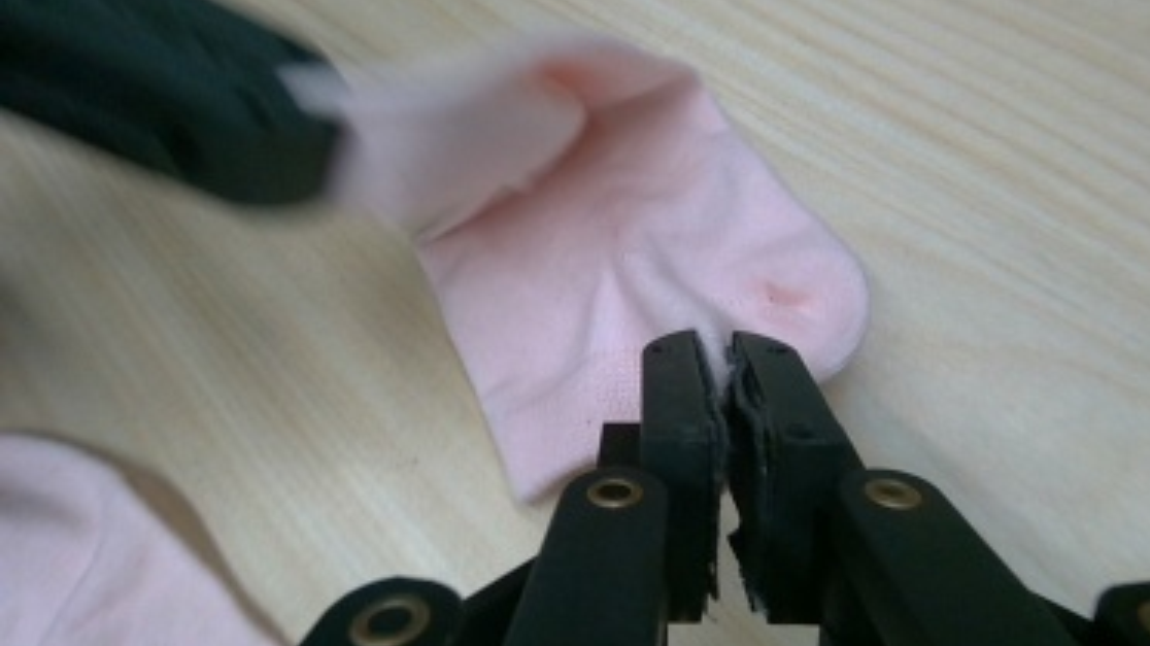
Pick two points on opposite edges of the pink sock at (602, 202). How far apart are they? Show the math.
True size ≈ 7.5 cm
Opposite edges: (440, 300), (729, 127)
Size in pixels = √((729 - 440)² + (300 - 127)²) = 337 px
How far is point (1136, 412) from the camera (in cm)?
12.3
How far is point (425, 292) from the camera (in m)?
0.156
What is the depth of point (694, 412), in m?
0.079
